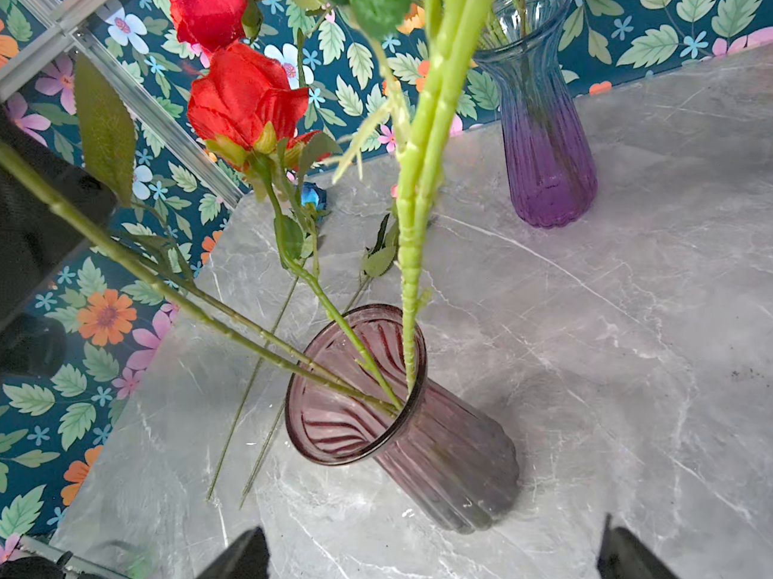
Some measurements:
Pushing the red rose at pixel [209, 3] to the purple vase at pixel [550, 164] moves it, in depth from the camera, farther
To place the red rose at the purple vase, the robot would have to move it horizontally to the right in the image.
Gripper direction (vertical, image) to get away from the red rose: down.
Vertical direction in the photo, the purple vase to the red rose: up.
